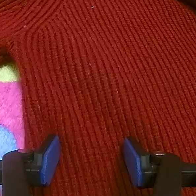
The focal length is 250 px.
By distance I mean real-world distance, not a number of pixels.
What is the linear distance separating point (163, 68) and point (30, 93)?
0.10 m

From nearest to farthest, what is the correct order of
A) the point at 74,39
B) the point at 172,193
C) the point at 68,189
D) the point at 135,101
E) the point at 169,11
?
1. the point at 172,193
2. the point at 68,189
3. the point at 135,101
4. the point at 74,39
5. the point at 169,11

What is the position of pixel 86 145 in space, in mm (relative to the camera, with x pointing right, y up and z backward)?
(-7, -30, -152)

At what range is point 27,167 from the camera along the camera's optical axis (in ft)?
0.32

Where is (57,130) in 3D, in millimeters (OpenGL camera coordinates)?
(-26, -21, -156)

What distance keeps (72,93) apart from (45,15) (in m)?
0.09

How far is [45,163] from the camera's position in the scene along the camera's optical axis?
0.10m

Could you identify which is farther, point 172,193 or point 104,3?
point 104,3

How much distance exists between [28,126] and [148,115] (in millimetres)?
82

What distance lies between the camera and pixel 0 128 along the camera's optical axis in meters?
0.17

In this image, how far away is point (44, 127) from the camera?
0.515 feet

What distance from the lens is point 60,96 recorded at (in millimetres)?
169

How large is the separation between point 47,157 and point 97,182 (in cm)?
4.9

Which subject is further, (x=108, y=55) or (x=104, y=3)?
(x=104, y=3)

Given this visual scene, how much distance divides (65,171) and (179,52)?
5.37 inches

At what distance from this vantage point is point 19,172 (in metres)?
0.09

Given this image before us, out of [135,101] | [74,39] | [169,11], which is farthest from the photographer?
[169,11]

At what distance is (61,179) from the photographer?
0.14 meters

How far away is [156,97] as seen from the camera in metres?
0.18

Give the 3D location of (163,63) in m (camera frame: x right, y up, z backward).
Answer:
(0.053, 0.027, -0.193)

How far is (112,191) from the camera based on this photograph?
0.14 m

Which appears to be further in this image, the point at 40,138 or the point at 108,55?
the point at 108,55

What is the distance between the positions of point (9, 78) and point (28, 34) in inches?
1.58
